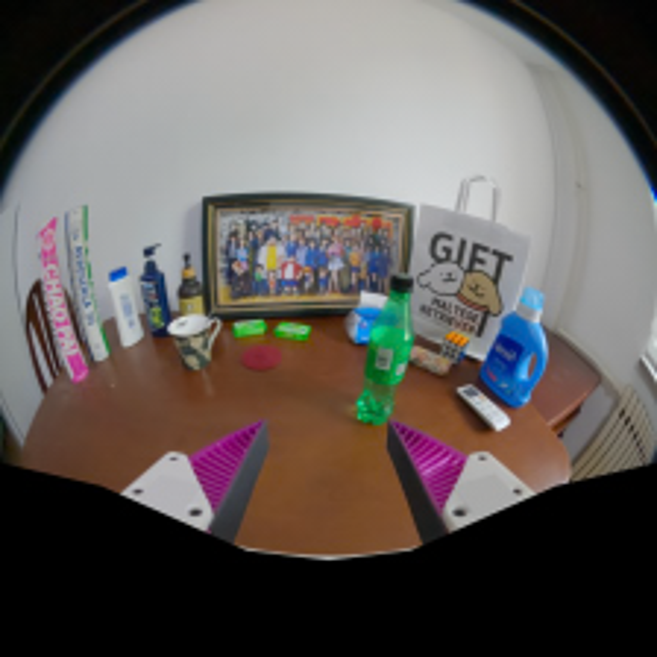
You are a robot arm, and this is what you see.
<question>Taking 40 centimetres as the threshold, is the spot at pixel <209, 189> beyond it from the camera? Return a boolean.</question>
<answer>true</answer>
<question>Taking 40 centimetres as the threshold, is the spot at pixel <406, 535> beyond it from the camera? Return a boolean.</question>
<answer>false</answer>
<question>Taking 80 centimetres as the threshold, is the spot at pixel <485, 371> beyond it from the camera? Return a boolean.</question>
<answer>false</answer>
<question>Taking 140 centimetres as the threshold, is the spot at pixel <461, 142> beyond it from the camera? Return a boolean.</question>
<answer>false</answer>
